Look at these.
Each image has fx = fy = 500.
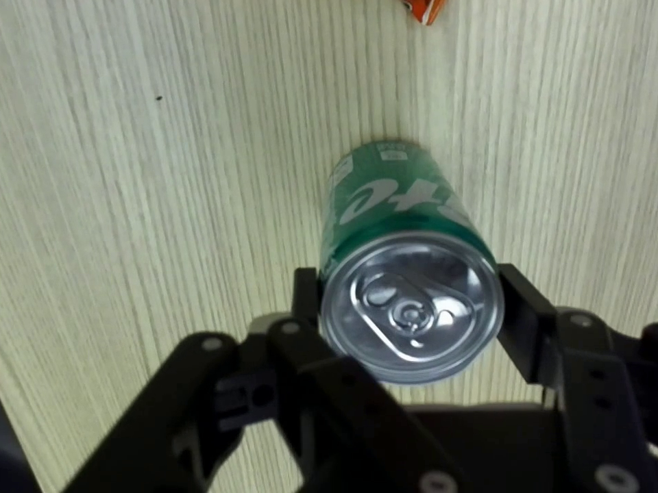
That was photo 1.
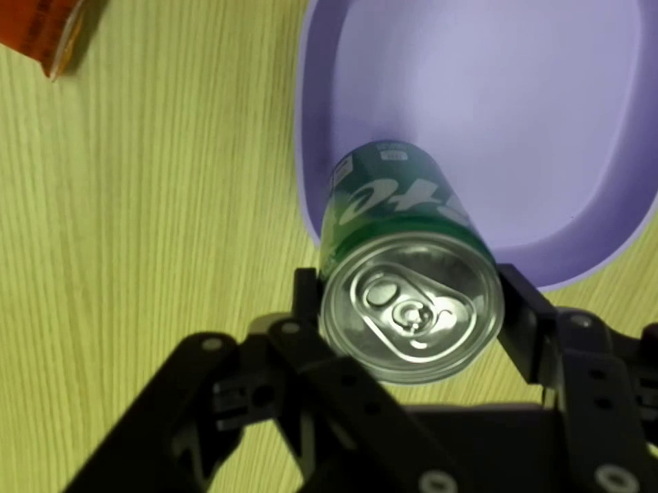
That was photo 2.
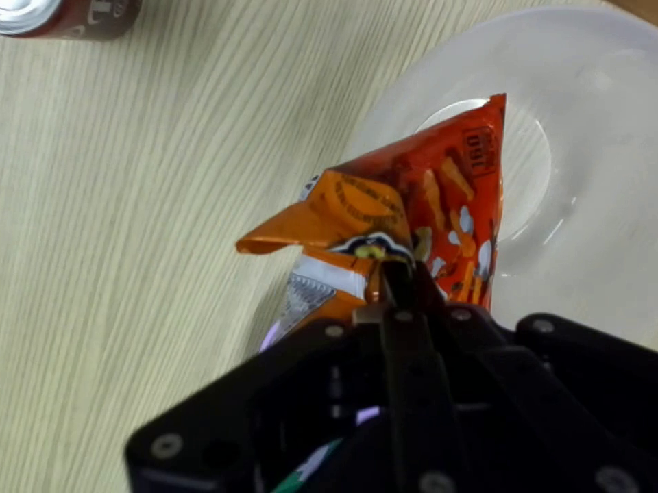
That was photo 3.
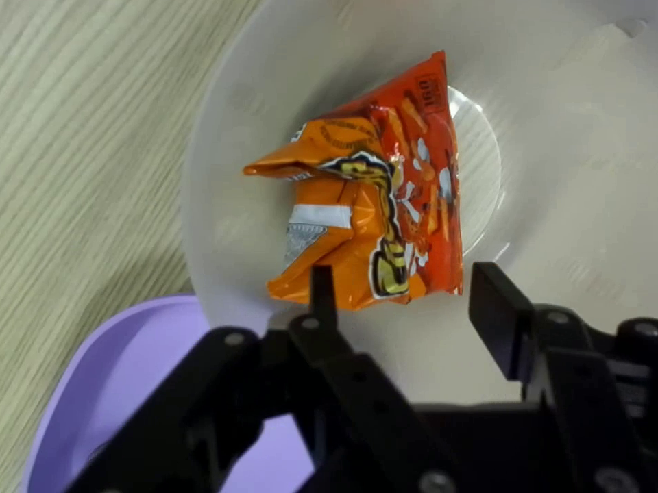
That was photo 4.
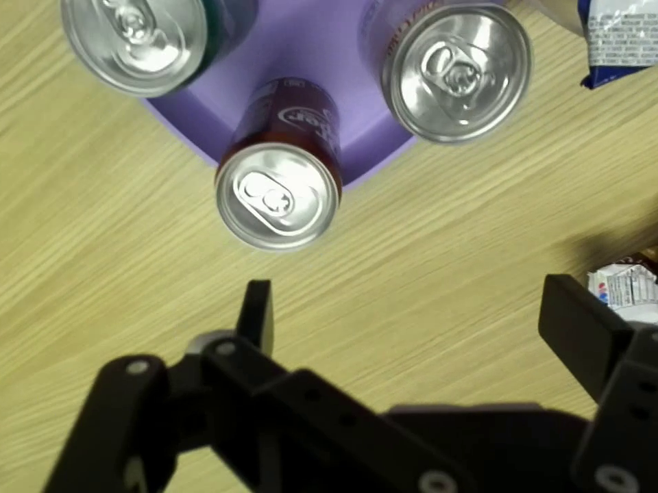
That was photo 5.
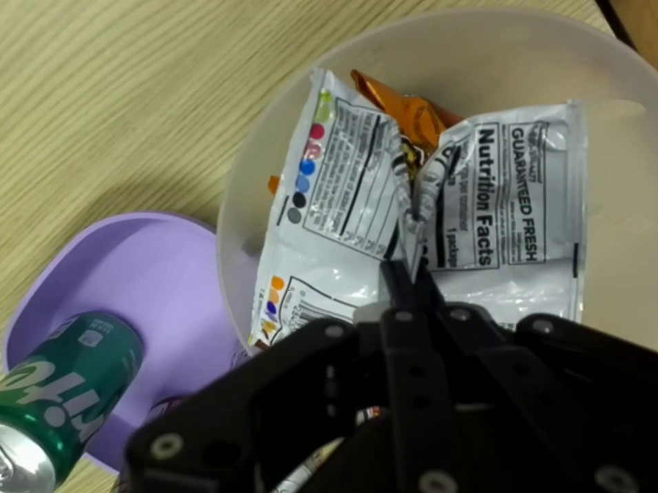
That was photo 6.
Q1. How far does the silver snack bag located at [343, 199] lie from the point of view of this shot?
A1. 172 mm

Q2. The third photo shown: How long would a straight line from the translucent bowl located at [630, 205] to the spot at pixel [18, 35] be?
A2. 349 mm

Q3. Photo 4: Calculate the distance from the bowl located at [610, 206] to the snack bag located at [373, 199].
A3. 122 mm

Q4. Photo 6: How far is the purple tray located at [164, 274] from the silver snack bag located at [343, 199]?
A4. 176 mm

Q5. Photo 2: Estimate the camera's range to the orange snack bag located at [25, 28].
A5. 210 mm

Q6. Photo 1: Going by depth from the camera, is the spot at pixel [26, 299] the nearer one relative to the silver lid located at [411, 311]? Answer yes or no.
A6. no

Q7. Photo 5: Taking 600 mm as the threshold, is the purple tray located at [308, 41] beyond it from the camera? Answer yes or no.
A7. no

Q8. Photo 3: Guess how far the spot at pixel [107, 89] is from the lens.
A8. 303 mm

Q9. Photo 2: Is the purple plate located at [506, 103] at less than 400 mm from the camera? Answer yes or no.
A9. yes

